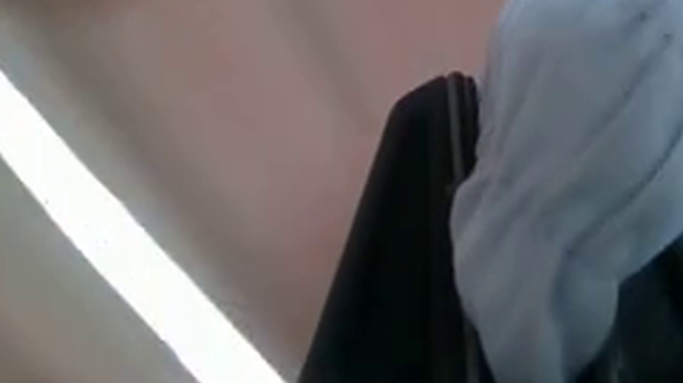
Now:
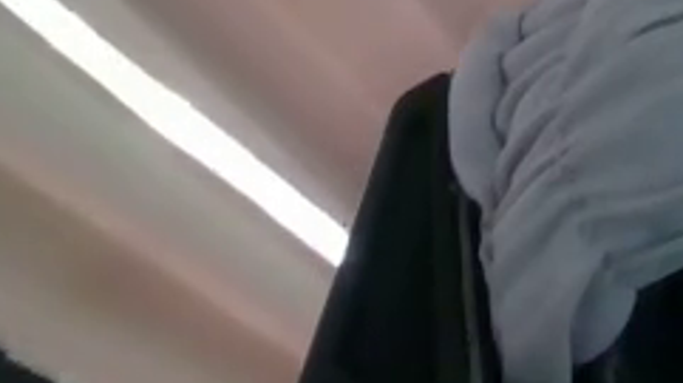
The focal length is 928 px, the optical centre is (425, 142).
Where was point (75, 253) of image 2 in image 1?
[19, 380]
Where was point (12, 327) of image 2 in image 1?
out of view
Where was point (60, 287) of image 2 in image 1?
out of view
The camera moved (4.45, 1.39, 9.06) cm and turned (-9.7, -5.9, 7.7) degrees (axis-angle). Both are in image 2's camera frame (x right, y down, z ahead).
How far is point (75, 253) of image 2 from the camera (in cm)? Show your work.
Same point in image 1: (19, 380)
Lens distortion: small
Without the rotation = (19, 380) rotated by (9.7, 5.9, -7.7) degrees = (161, 255)
Parallax in x = 161 − 75 = 86 px
Pixels from centre = 161 − 425 = -264 px
Depth = (focal length × move right − pixels from centre × move ahead) ÷ parallax = (928 × 4.45 − (-264) × 9.06) ÷ 86 = (4129.6 − (-2391.84)) ÷ 86 = 6521.44 ÷ 86 = 75.8 cm
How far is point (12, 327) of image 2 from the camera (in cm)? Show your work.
Same point in image 1: out of view, so can't triangulate
Depth by eye ≈ 71.6 cm
